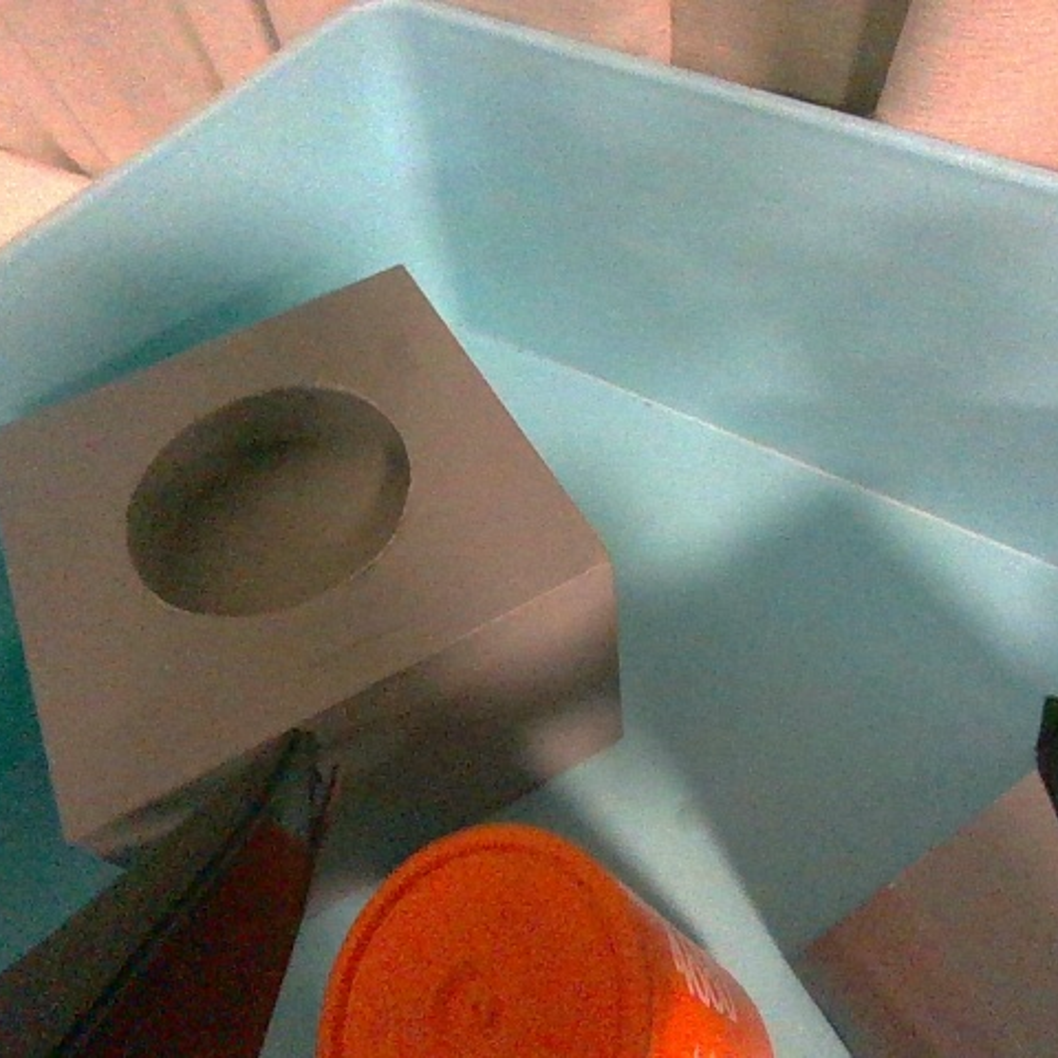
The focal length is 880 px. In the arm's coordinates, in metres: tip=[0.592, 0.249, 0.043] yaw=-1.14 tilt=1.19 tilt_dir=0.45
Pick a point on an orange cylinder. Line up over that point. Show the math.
Orange cylinder: pixel (499, 946)
Where the gripper would land: (624, 963)
Offset right in the image: about -0.016 m
Offset up in the image: about -0.019 m
Image right, in the arm's axes = (cos(yaw), sin(yaw)) = (cos(-1.14), sin(-1.14)) = (0.418, -0.909)
Image up, in the arm's axes = (-sin(yaw), cos(yaw)) = (0.909, 0.418)
Move = offset right * image right + offset up * image up = -0.016 * (0.418, -0.909) + (-0.019) * (0.909, 0.418) = (-0.024, 0.007) m
Goal = tip + move = (0.592, 0.249) + (-0.024, 0.007) = (0.568, 0.256) m
Length of the move = sqrt((-0.024)^2 + 0.007^2) = 0.025 m
Lined up before the move (within 0.02 m)? 0.025 >= 0.02, so no
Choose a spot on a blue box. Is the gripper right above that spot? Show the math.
Blue box: pixel (902, 408)
Where the gripper would land: (624, 963)
Offset right in the image: about 0.074 m
Offset up in the image: about 0.121 m
Image right, in the arm's axes = (cos(yaw), sin(yaw)) = (cos(-1.14), sin(-1.14)) = (0.418, -0.909)
Image up, in the arm's axes = (-sin(yaw), cos(yaw)) = (0.909, 0.418)
Move = offset right * image right + offset up * image up = 0.074 * (0.418, -0.909) + 0.121 * (0.909, 0.418) = (0.141, -0.017) m
Goal = tip + move = (0.592, 0.249) + (0.141, -0.017) = (0.733, 0.232) m
Length of the move = sqrt(0.141^2 + (-0.017)^2) = 0.142 m
Lined up (within 0.02 m)? 0.142 >= 0.02, so no
